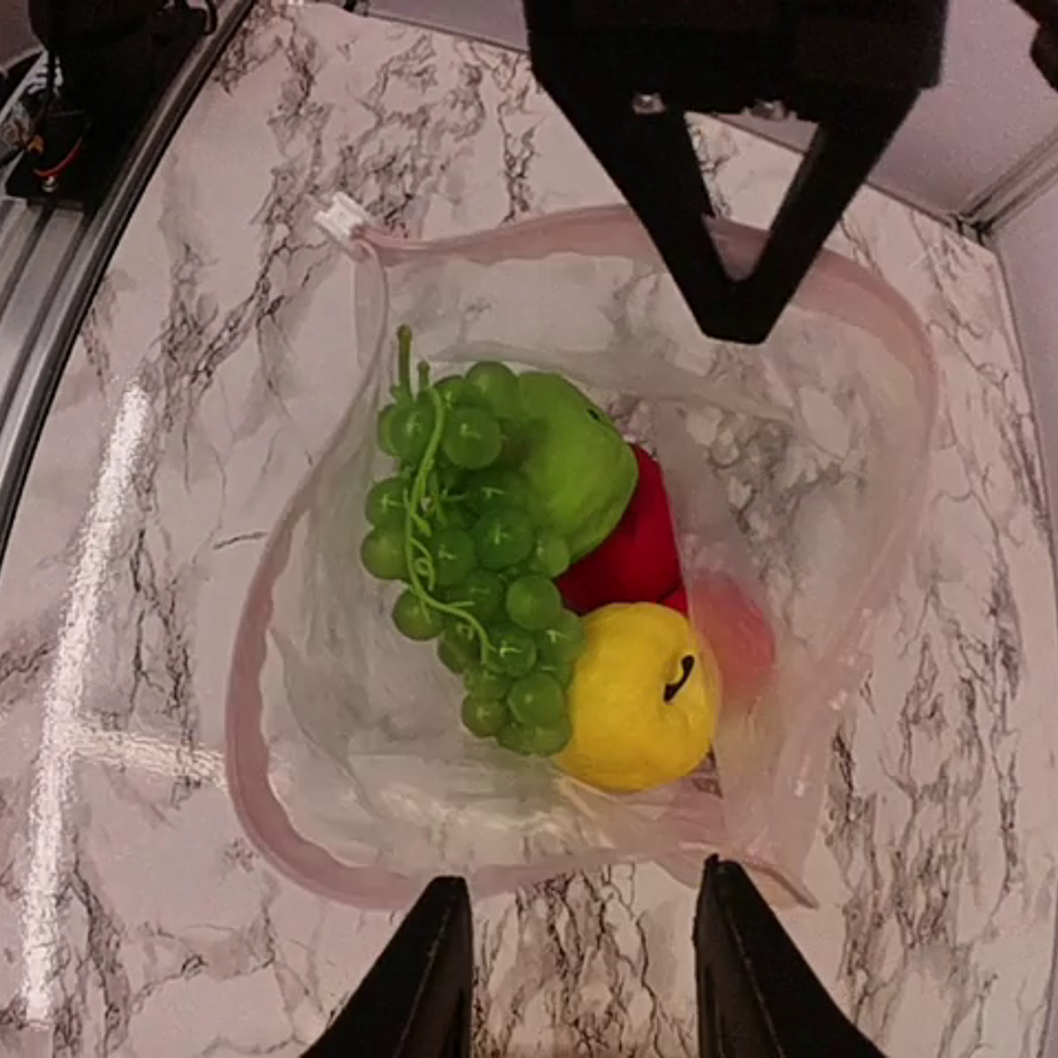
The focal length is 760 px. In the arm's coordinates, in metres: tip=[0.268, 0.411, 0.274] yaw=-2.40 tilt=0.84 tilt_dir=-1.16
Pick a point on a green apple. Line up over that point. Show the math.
Green apple: pixel (569, 452)
Going straight down, the gripper lands at: (378, 808)
Error right in the picture: about 0.048 m
Error up in the picture: about 0.127 m
Picture right, in the arm's axes = (cos(yaw), sin(yaw)) = (cos(-2.40), sin(-2.40)) = (-0.737, -0.675)
Picture up, in the arm's axes = (-sin(yaw), cos(yaw)) = (0.675, -0.737)
Move = error right * picture right + error up * picture up = 0.048 * (-0.737, -0.675) + 0.127 * (0.675, -0.737) = (0.050, -0.126) m
Target = tip + move = (0.268, 0.411) + (0.050, -0.126) = (0.318, 0.285) m
Length of the move = sqrt(0.050^2 + (-0.126)^2) = 0.136 m
Already lined up (within 0.02 m)? 0.136 >= 0.02, so no
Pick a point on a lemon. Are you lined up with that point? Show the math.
Lemon: pixel (638, 697)
Going straight down, the gripper lands at: (378, 808)
Error right in the picture: about 0.082 m
Error up in the picture: about 0.045 m
Picture right, in the arm's axes = (cos(yaw), sin(yaw)) = (cos(-2.40), sin(-2.40)) = (-0.737, -0.675)
Picture up, in the arm's axes = (-sin(yaw), cos(yaw)) = (0.675, -0.737)
Move = error right * picture right + error up * picture up = 0.082 * (-0.737, -0.675) + 0.045 * (0.675, -0.737) = (-0.030, -0.089) m
Target = tip + move = (0.268, 0.411) + (-0.030, -0.089) = (0.238, 0.322) m
Length of the move = sqrt((-0.030)^2 + (-0.089)^2) = 0.094 m
Lined up (within 0.02 m)? 0.094 >= 0.02, so no
